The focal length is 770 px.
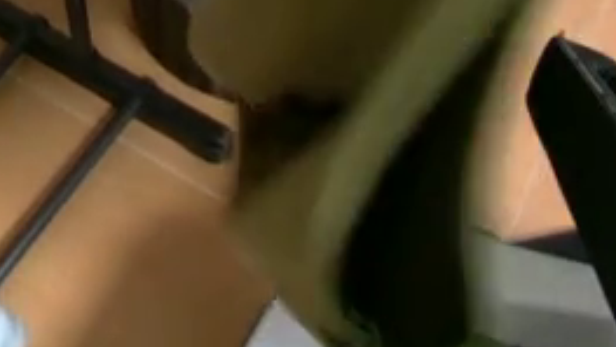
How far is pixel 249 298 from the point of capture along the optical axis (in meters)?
0.837

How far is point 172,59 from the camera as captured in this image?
0.872 m

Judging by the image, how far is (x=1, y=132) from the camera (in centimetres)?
84.1

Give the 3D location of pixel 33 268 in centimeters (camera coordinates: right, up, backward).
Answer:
(-29.7, -10.3, -80.0)

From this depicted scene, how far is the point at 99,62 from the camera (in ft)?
2.774

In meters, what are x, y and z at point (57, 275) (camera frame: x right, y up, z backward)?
(-0.271, -0.110, -0.802)

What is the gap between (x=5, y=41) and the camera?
2.869 ft

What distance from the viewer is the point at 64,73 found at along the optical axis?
0.874 metres

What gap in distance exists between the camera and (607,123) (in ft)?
0.433

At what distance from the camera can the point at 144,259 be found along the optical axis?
830mm

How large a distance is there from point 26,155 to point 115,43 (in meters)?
0.176

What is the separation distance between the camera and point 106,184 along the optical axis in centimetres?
85.3

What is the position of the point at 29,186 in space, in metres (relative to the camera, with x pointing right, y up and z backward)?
(-0.315, -0.015, -0.829)
